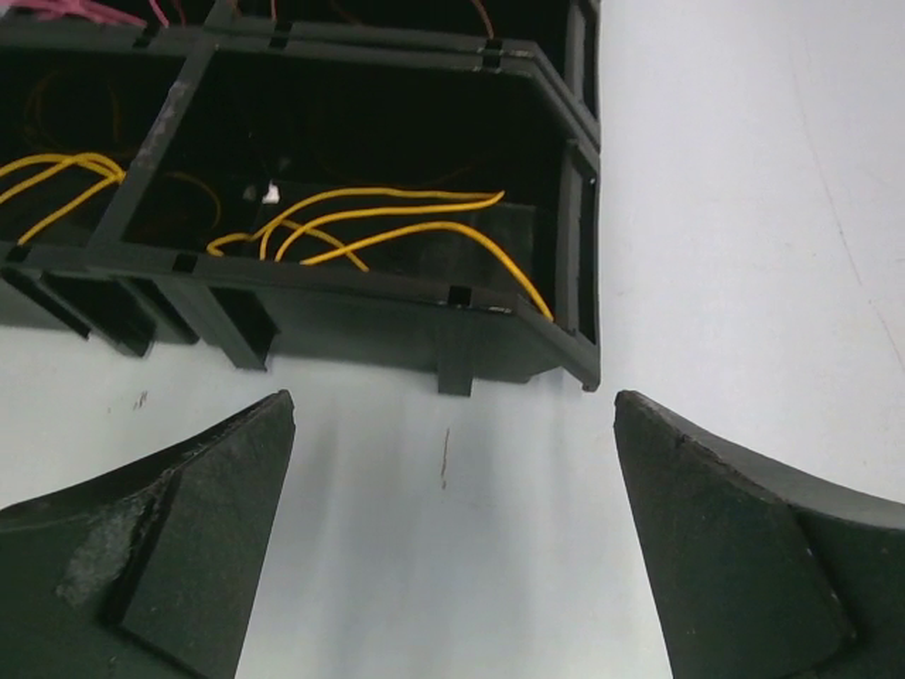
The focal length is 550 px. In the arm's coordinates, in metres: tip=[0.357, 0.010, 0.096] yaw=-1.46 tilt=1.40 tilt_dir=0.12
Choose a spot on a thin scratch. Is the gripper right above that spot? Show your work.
Thin scratch: at (447, 427)
Spot straight below the gripper: (460, 490)
Gap right in the picture ≈ -0.005 m
Gap up in the picture ≈ 0.026 m
Picture right, in the arm's axes = (cos(yaw), sin(yaw)) = (cos(-1.46), sin(-1.46)) = (0.111, -0.994)
Picture up, in the arm's axes = (-sin(yaw), cos(yaw)) = (0.994, 0.111)
Move = gap right · picture right + gap up · picture up = -0.005 · (0.111, -0.994) + 0.026 · (0.994, 0.111) = (0.025, 0.008) m
Target = tip + move = (0.357, 0.010) + (0.025, 0.008) = (0.382, 0.018) m
Length of the move = √(0.025² + 0.008²) = 0.026 m
Lined up (within 0.02 m)? 0.026 ≥ 0.02, so no
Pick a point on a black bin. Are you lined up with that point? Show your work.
Black bin: at (277, 123)
Spot straight below the gripper: (460, 490)
Gap right in the picture ≈ -0.084 m
Gap up in the picture ≈ 0.160 m
Picture right, in the arm's axes = (cos(yaw), sin(yaw)) = (cos(-1.46), sin(-1.46)) = (0.111, -0.994)
Picture up, in the arm's axes = (-sin(yaw), cos(yaw)) = (0.994, 0.111)
Move = gap right · picture right + gap up · picture up = -0.084 · (0.111, -0.994) + 0.160 · (0.994, 0.111) = (0.150, 0.101) m
Target = tip + move = (0.357, 0.010) + (0.150, 0.101) = (0.507, 0.111) m
Length of the move = √(0.150² + 0.101²) = 0.181 m
Lined up (within 0.02 m)? 0.181 ≥ 0.02, so no
